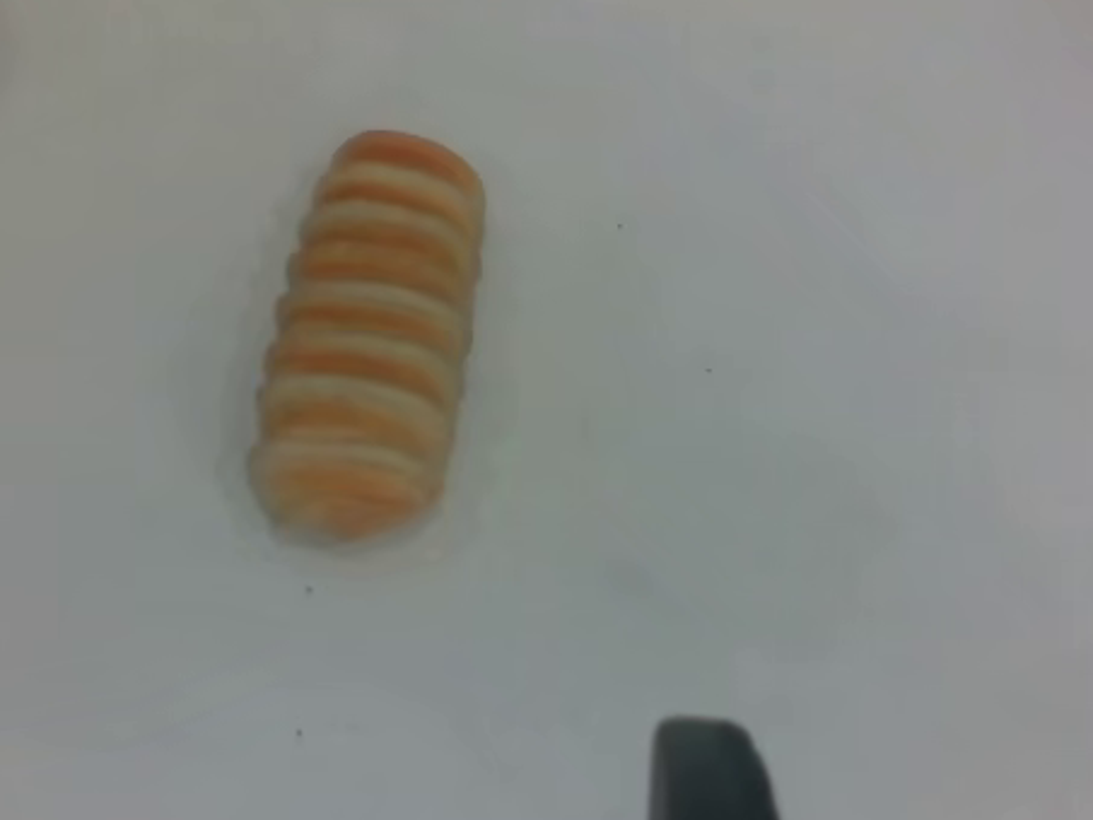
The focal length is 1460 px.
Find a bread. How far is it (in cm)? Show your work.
Location: (365, 360)
Edges: (334, 539), (406, 135)
Size in pixels = √((406 - 334)² + (539 - 135)²) = 410 px
Actual size ≈ 14.0 cm
Depth = focal length · actual size / size in pixels = 1460 · 14.0 / 410 = 49.9 cm
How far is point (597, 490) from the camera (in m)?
0.492
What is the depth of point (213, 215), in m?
0.513
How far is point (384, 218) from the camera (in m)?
0.476
